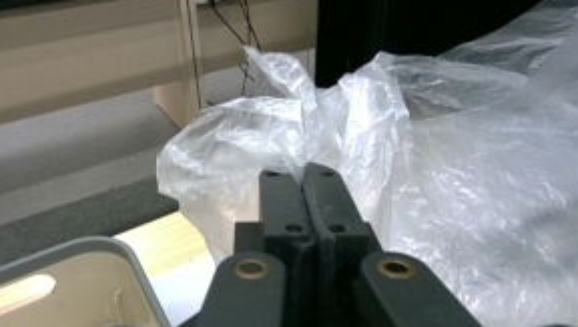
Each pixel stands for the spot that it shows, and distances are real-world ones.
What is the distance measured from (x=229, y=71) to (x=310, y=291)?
1.961m

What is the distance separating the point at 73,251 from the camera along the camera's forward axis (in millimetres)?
292

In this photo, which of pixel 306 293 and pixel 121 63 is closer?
pixel 306 293

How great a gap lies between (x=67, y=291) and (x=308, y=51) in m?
1.727

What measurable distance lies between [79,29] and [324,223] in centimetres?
150.1

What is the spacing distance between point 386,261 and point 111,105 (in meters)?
2.397

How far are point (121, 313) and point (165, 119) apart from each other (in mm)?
1898

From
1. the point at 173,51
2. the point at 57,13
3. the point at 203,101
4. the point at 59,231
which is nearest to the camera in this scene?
the point at 57,13

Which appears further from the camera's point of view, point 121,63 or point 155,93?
point 155,93

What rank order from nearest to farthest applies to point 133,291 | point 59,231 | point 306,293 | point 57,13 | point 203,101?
point 306,293, point 133,291, point 57,13, point 59,231, point 203,101

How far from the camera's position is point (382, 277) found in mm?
69

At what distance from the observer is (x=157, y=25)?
1.499 meters

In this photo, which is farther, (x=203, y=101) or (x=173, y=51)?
(x=203, y=101)

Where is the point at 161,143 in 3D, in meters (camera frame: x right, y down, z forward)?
(-0.576, -0.090, 1.934)

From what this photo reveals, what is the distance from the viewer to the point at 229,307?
0.062 m

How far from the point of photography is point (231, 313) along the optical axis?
0.061 metres

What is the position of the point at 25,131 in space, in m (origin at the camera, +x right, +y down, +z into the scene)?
(-1.266, -0.154, 2.003)

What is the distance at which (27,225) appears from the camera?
4.762 ft

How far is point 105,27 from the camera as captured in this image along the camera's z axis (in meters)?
1.398

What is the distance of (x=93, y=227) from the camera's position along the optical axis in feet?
4.756

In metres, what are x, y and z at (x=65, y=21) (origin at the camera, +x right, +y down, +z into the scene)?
(-0.699, -0.445, 1.316)

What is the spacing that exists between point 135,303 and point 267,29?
1.542 metres

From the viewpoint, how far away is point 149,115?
216.9cm
